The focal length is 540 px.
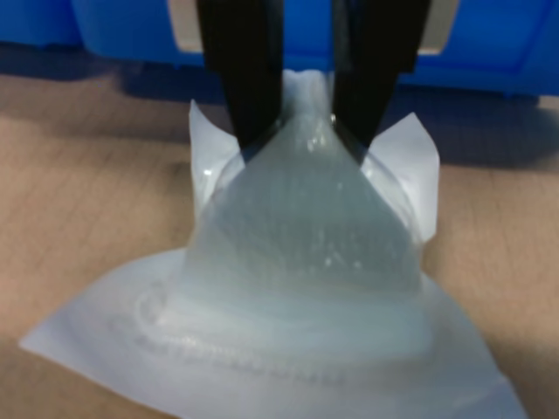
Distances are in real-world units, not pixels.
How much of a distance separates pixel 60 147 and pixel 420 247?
9.8cm

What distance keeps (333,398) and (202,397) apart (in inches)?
0.78

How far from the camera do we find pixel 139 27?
14.3 cm

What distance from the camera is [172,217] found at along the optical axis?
5.08 inches

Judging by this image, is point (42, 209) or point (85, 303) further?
point (42, 209)

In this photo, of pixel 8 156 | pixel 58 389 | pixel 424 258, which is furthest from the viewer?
pixel 8 156

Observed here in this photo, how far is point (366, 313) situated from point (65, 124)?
0.106m

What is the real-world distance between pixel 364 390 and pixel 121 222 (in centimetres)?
7.1

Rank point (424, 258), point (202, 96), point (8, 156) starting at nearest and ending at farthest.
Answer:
point (424, 258) → point (8, 156) → point (202, 96)

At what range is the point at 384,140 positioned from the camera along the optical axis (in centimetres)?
12.6

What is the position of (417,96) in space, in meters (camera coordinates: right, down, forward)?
(0.043, -0.036, 0.174)

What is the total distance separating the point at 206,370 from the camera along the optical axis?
0.280 ft

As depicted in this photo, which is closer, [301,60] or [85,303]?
[85,303]

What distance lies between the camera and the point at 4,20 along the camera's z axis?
0.496 ft

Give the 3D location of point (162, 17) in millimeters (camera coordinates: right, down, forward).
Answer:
(-31, -49, 139)

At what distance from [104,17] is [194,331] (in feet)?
0.303

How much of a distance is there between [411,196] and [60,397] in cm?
7.7

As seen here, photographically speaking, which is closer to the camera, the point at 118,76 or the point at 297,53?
the point at 297,53

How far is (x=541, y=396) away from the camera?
100mm

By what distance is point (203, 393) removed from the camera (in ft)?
0.271

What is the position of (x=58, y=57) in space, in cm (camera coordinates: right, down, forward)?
(-7.4, -5.1, 18.2)

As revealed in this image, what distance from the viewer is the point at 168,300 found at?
0.094m

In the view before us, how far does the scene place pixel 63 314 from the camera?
10.1 centimetres
